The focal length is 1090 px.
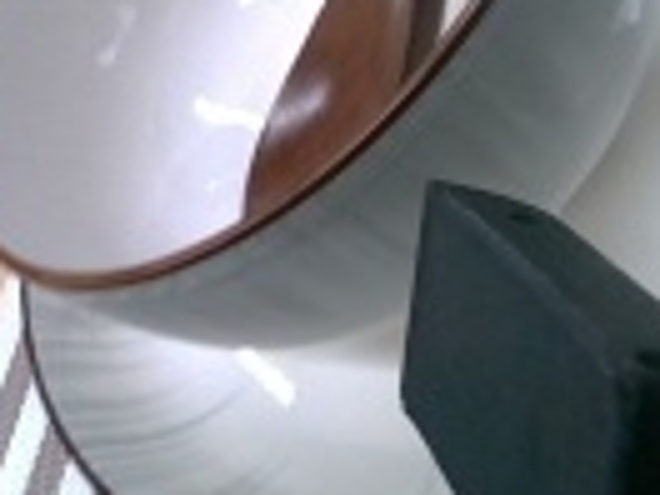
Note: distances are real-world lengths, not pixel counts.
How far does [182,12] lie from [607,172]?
78 mm

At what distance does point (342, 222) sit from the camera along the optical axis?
12.9 cm

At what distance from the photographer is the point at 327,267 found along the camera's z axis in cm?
13.5

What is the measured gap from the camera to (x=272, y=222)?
0.126 meters

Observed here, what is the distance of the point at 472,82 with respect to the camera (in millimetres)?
125

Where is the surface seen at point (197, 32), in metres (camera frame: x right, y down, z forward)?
(-0.025, -0.040, 0.202)

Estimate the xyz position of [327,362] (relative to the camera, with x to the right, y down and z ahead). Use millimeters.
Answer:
(-2, 20, 203)

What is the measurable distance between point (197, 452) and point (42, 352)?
37 mm

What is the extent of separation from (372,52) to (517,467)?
0.091m

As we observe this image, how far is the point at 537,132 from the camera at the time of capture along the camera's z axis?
0.446 feet

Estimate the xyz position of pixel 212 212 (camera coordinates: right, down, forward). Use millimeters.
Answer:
(-21, -6, 191)

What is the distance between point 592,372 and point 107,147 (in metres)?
0.130

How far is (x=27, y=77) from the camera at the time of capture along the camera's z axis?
189 millimetres

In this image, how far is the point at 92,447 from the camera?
0.624 ft

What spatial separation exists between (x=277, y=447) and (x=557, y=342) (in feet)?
0.392

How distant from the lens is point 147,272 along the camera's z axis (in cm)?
13.3

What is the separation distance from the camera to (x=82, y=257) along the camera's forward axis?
168 millimetres
